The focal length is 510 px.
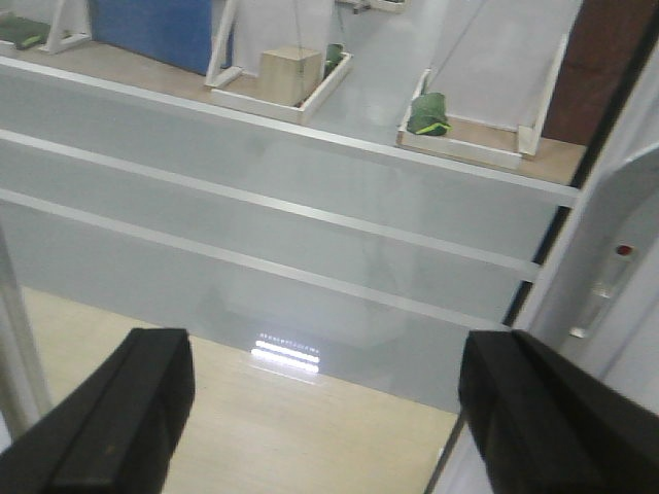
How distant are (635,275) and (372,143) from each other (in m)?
0.200

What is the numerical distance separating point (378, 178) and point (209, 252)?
0.179 metres

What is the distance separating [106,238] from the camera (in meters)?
0.488

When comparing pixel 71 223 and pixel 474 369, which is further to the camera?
pixel 71 223

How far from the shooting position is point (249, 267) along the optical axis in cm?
45.6

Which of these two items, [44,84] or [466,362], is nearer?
[466,362]

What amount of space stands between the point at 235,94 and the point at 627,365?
0.367 metres

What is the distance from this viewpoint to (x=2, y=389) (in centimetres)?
71.7

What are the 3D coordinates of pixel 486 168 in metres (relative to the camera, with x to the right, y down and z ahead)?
(0.111, -0.045, 0.363)

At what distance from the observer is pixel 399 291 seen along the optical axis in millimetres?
429

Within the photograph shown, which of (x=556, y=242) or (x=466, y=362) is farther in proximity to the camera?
(x=556, y=242)

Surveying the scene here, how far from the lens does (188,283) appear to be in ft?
1.594

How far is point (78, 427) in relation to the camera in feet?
0.276

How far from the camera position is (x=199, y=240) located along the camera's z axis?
0.455m

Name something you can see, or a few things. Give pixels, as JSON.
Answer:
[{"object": "small wooden box", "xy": [290, 75]}]

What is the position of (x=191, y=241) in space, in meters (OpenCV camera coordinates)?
(-0.125, 0.009, 0.458)

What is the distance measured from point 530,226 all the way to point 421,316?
0.126 m

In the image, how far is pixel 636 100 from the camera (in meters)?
0.288
